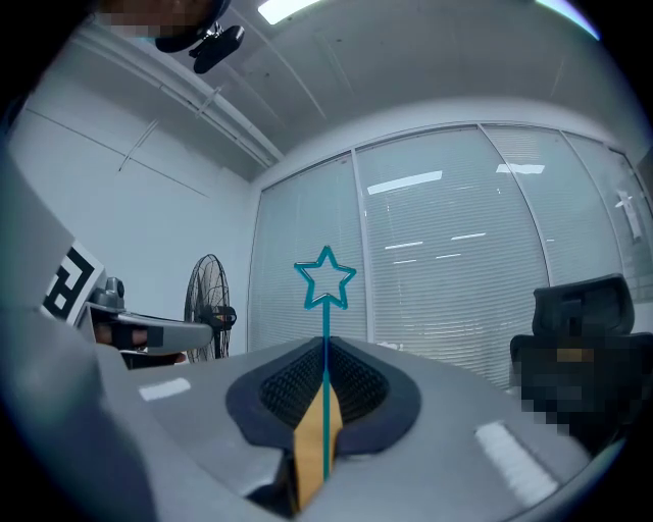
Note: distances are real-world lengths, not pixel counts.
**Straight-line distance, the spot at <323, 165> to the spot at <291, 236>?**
About 73 centimetres, straight-line.

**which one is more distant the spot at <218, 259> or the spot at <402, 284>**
It's the spot at <218, 259>.

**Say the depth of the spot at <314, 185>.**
The camera is 129 centimetres from the spot at <314, 185>.

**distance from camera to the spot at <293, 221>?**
Its depth is about 130 centimetres.

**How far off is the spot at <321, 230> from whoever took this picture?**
I'd estimate 114 centimetres.

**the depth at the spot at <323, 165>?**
Roughly 131 centimetres.

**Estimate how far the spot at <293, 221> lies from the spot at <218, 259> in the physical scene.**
About 86 centimetres apart.

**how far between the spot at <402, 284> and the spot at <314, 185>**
Roughly 108 centimetres.

